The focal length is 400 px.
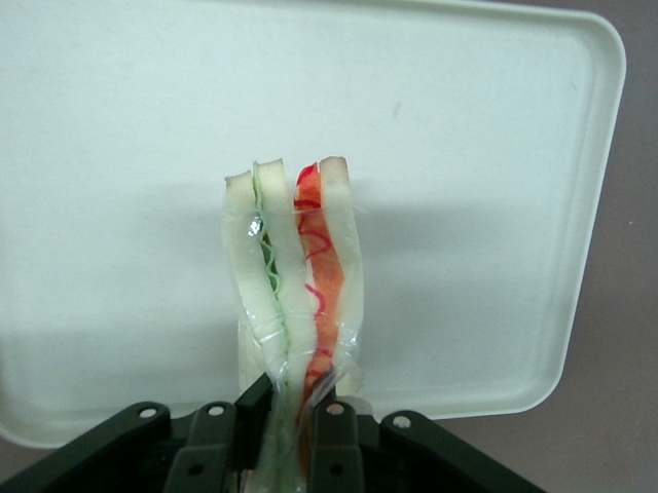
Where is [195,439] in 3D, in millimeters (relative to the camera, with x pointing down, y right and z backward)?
(47, -34, -99)

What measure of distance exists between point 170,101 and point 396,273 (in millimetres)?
168

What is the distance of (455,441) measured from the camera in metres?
0.102

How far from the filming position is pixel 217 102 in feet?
0.716

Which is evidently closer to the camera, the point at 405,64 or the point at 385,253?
the point at 405,64

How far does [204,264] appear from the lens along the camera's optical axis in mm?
240

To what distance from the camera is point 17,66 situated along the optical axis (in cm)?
19.9

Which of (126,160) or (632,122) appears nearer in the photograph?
(126,160)

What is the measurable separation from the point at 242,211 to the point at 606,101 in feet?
0.808

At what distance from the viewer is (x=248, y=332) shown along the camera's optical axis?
5.60 inches

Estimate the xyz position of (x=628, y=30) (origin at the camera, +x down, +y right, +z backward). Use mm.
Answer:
(-136, 182, -244)

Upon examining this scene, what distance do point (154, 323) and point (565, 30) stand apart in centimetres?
30.6

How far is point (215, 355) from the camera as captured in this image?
25.7 centimetres

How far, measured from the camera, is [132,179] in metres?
0.221

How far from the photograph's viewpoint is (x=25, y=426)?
24.6cm

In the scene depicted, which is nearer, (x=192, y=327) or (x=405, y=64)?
(x=405, y=64)

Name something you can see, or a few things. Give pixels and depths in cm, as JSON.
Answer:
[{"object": "tray", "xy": [494, 153], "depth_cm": 25.1}, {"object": "wedge", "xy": [295, 283], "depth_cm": 14.6}]

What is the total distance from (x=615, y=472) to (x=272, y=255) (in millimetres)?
382
